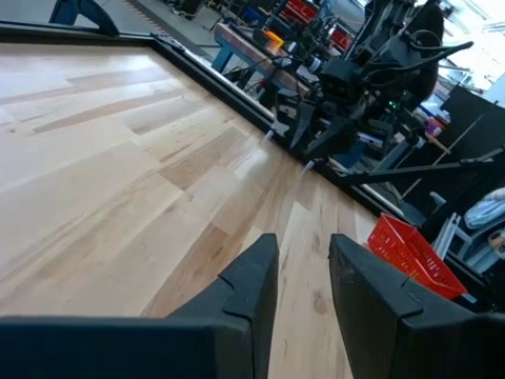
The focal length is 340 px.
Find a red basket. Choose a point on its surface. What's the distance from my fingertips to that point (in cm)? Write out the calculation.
Where the fingertips would meet: pixel (307, 252), depth: about 11.0 cm
Red basket: pixel (398, 243), depth: about 55.4 cm
Forward = object depth - fingertip depth = 55.4 - 11.0 = 44.4 cm
Right of the fingertips: about 18.9 cm
Down from the fingertips: about 6.4 cm
Straight-line distance = sqrt(forward^2 + right^2 + down^2) = sqrt(44.4^2 + 18.9^2 + 6.4^2) = 48.7 cm
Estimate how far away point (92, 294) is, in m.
0.232
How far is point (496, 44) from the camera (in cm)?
449.6
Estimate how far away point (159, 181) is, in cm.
37.5
